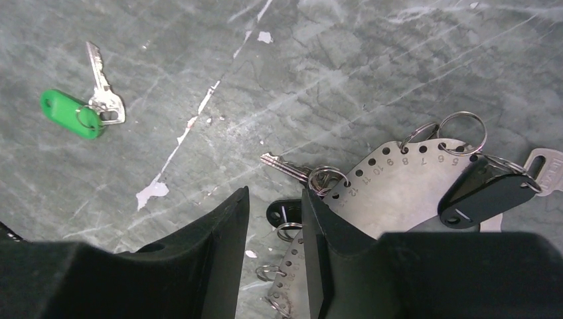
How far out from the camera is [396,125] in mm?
161

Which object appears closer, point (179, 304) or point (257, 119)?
point (179, 304)

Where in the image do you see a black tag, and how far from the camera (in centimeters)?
(488, 193), 14.8 centimeters

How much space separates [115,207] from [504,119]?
25.8 cm

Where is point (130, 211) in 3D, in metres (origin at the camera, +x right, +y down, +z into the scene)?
(-0.116, 0.039, 0.213)

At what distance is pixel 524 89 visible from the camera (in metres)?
0.144

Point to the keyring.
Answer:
(398, 185)

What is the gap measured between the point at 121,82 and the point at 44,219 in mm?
143

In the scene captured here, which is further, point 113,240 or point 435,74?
point 113,240

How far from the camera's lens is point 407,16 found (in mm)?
145

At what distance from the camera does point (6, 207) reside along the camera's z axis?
0.776 feet

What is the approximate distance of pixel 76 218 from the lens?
225mm

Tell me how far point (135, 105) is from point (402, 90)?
165 mm

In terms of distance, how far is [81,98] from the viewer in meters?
0.194

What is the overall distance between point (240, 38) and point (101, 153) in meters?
0.130

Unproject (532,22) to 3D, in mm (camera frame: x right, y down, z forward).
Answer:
(117, -65, 136)

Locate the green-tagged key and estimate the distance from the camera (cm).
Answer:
(79, 109), 19.1 cm

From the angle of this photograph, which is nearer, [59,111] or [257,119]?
[257,119]

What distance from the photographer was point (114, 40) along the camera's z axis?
17.8 centimetres

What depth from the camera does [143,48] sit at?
0.176 meters
